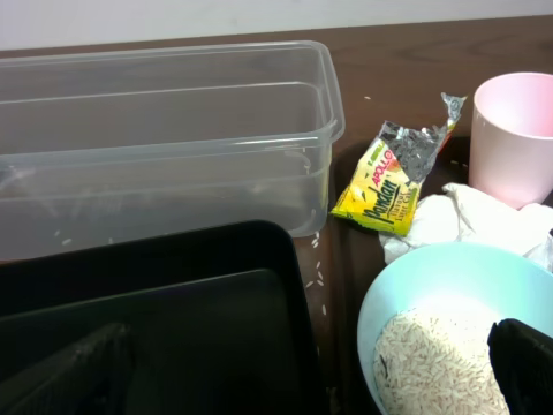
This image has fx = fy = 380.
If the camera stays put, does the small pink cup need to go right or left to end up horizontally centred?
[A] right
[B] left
[B] left

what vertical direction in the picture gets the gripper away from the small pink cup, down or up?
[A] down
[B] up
[A] down

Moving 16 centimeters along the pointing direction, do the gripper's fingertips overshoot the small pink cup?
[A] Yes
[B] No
[B] No

